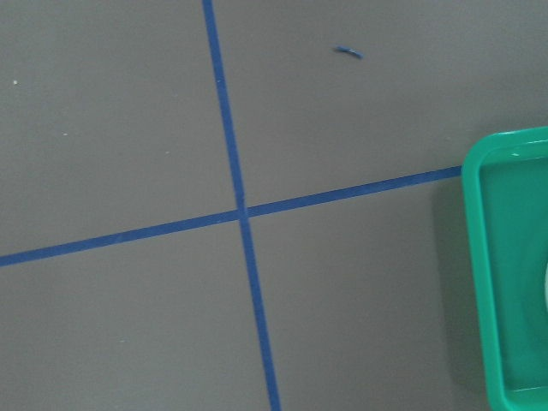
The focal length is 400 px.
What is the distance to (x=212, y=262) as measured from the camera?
40.4 cm

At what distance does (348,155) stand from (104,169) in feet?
0.816

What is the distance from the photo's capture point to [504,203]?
1.253 ft

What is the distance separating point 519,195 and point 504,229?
0.118 feet

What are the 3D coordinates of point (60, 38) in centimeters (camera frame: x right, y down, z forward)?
(-22.3, -17.7, 41.3)

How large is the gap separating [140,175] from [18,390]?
25.6cm

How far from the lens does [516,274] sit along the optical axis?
0.379 m

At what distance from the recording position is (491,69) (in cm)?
39.2

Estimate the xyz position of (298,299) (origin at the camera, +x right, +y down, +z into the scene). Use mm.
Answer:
(24, 92, 402)

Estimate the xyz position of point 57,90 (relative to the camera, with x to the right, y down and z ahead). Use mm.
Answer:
(-224, -122, 411)

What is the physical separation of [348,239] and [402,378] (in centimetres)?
15.0

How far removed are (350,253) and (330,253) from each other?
0.81 inches

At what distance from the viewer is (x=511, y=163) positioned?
1.255 feet

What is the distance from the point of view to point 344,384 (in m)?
0.400

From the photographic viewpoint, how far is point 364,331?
1.311ft

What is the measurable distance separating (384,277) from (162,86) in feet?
0.973

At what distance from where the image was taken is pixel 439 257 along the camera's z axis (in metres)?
0.398

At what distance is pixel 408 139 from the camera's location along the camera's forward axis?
1.302 feet
